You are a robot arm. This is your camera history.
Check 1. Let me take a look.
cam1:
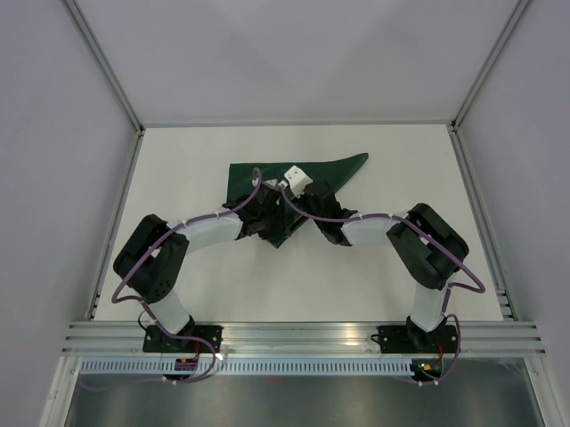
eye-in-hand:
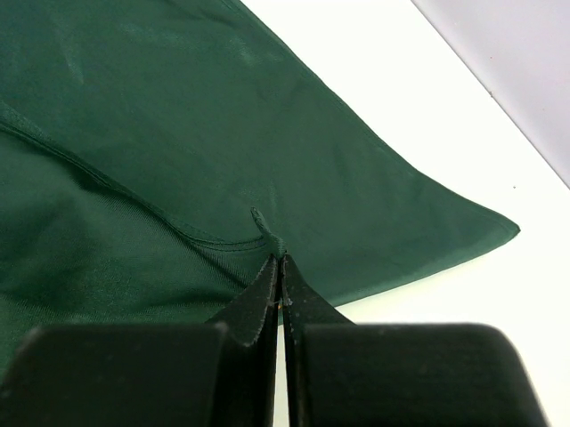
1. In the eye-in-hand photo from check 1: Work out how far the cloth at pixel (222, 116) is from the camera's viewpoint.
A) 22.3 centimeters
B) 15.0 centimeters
A
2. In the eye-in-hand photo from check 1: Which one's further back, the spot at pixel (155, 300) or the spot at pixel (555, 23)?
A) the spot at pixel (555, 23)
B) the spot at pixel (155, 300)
A
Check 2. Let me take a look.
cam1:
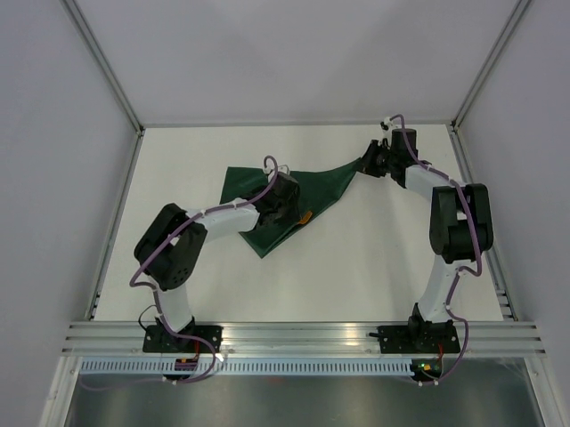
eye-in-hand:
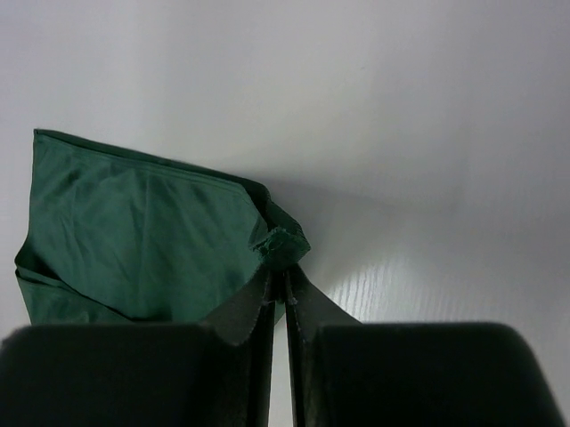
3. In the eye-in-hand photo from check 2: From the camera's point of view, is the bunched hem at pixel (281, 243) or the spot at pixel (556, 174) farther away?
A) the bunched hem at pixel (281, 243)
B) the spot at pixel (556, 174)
B
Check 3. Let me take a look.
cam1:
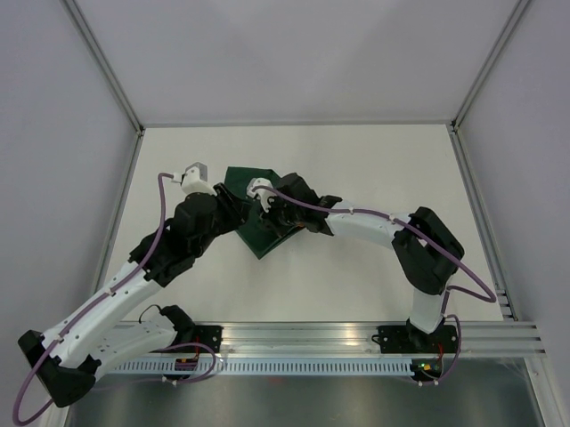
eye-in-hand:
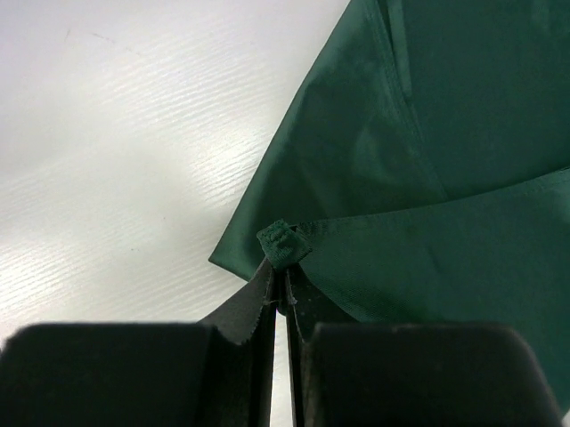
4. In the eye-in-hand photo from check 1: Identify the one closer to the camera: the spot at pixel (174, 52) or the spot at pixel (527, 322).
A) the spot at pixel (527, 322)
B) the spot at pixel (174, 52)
B
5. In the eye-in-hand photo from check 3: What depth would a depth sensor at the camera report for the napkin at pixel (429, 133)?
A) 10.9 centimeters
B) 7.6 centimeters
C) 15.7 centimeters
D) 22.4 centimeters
D
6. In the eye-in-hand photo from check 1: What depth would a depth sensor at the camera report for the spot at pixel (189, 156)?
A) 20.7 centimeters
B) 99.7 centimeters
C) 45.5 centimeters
A
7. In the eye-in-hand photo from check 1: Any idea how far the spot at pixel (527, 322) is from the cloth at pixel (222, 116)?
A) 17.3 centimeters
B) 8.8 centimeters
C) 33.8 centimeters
C
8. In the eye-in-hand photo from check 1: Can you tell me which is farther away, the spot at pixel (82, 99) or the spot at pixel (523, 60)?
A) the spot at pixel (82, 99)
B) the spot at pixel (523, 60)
B
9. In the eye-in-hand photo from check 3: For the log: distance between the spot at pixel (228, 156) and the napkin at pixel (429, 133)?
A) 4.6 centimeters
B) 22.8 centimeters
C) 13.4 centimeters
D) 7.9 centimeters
C
